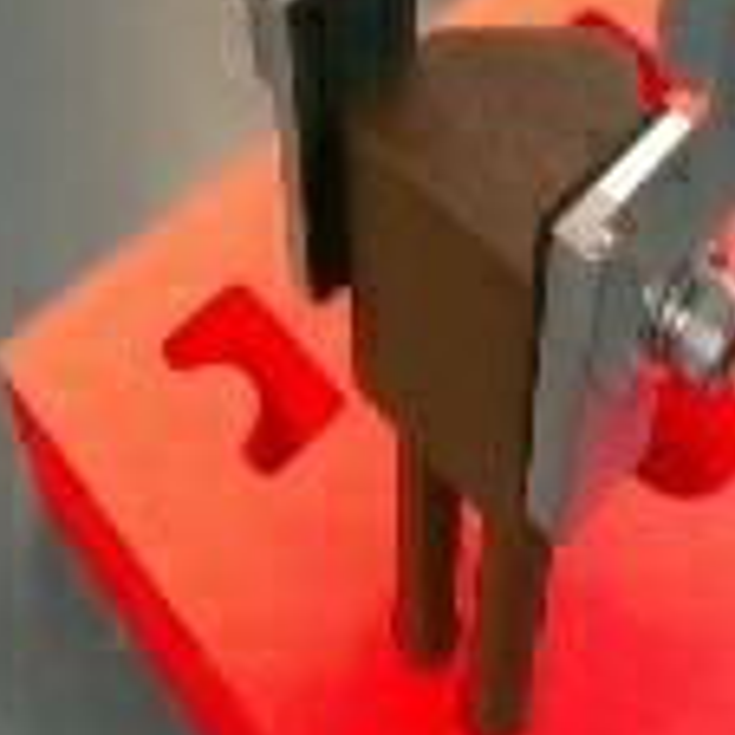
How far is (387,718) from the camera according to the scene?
8.05 inches

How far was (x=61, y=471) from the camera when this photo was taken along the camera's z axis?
0.247 meters

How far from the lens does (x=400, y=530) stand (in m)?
0.194

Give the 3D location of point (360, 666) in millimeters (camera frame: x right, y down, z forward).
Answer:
(-1, 47, 210)

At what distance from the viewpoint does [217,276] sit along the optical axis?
265 mm

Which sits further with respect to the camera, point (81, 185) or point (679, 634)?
point (81, 185)

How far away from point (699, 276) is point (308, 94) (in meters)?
0.057

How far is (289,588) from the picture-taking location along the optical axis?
219mm

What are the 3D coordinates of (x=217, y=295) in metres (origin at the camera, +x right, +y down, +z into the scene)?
(-0.037, -0.013, 0.262)

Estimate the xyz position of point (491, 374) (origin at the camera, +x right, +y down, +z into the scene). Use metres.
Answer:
(0.017, 0.001, 0.139)

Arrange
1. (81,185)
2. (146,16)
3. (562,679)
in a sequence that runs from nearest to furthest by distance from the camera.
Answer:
(562,679)
(81,185)
(146,16)

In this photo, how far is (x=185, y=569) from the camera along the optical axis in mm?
222

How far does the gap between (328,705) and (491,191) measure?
0.336ft

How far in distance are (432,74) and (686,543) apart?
0.118 m

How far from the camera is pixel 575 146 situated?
13.8 cm

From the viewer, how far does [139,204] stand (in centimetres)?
35.0

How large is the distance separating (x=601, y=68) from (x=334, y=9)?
38 millimetres

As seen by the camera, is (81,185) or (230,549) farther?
(81,185)

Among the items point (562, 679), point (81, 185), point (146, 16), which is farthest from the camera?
point (146, 16)

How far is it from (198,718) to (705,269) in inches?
6.89

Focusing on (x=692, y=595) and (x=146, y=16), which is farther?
(x=146, y=16)

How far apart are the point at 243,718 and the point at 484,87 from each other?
0.375 feet

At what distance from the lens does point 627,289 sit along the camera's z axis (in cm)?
11.6
